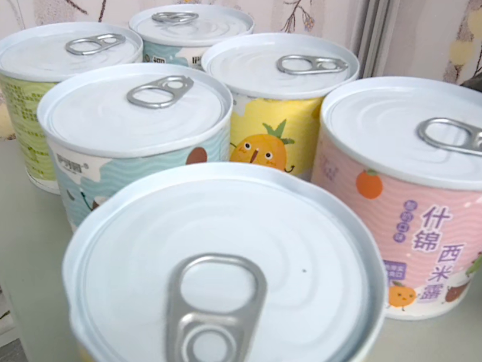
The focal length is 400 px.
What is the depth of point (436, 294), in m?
0.149
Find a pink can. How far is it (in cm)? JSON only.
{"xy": [427, 155], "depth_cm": 13.2}
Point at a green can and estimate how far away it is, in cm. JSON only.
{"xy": [45, 54], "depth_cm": 20.0}
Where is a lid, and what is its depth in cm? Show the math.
Position in the image: (285, 67)
Opposite edges: (201, 66), (358, 66)
Size in the image = 358 - 201 = 157 px
Physical size ≈ 7.4 cm
Depth = focal length × physical size / size in the image = 400 × 7.4 / 157 = 18.9 cm
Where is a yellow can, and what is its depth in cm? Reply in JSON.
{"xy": [226, 276], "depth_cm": 9.3}
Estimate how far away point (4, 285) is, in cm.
16.9
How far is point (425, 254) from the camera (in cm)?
13.6
